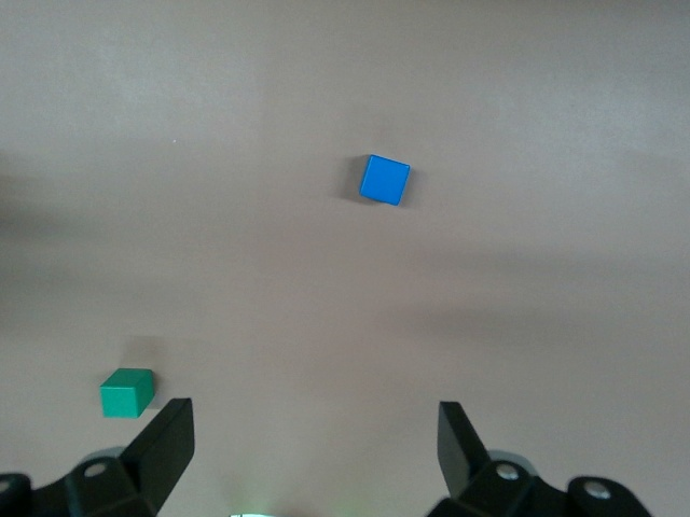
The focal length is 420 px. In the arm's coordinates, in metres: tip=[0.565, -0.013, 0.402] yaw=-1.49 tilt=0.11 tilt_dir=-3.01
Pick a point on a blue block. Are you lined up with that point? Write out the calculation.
Blue block: pixel (384, 180)
Going straight down, the gripper lands at: (334, 236)
Offset right in the image ≈ 0.060 m
Offset up in the image ≈ 0.076 m
Image right, in the arm's axes = (cos(yaw), sin(yaw)) = (cos(-1.49), sin(-1.49)) = (0.081, -0.997)
Image up, in the arm's axes = (-sin(yaw), cos(yaw)) = (0.997, 0.081)
Move = offset right · image right + offset up · image up = 0.060 · (0.081, -0.997) + 0.076 · (0.997, 0.081) = (0.081, -0.054) m
Goal = tip + move = (0.565, -0.013) + (0.081, -0.054) = (0.646, -0.067) m
Distance to move = √(0.081² + (-0.054)²) = 0.097 m
Lined up (within 0.02 m)? 0.097 ≥ 0.02, so no
